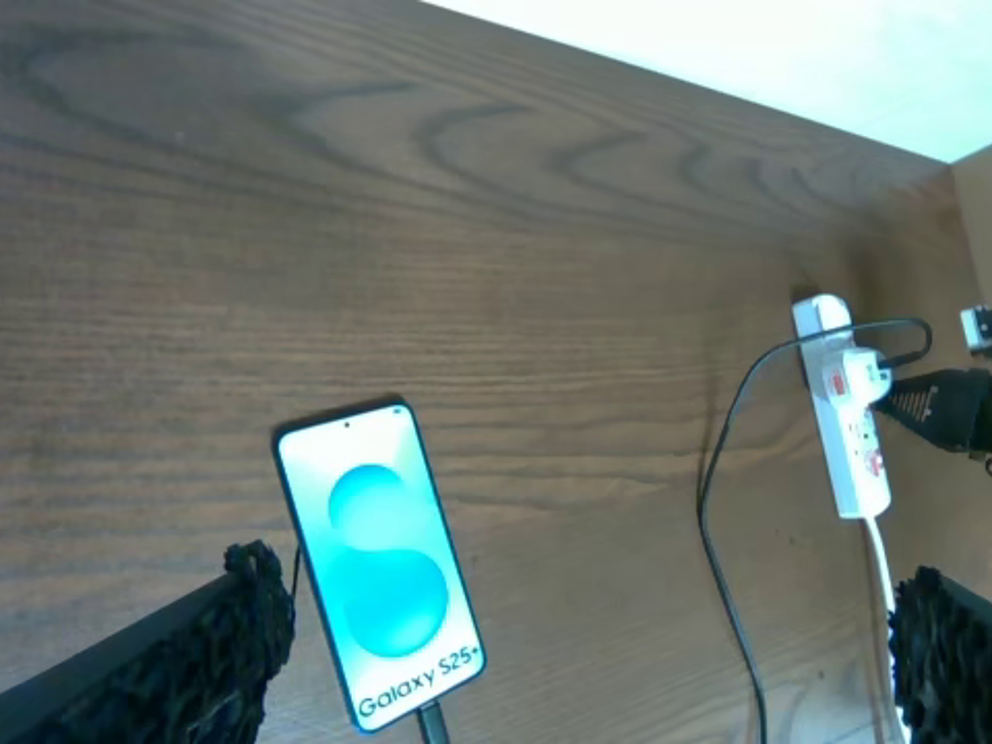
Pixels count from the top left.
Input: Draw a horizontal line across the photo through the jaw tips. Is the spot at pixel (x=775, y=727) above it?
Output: no
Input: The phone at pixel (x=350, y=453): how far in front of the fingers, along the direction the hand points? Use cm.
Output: 22.6
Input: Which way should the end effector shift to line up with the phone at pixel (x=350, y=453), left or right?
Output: left
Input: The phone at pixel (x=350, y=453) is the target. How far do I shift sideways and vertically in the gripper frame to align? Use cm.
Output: left: 12.9, then down: 12.1
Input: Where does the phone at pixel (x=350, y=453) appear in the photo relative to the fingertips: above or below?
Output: above
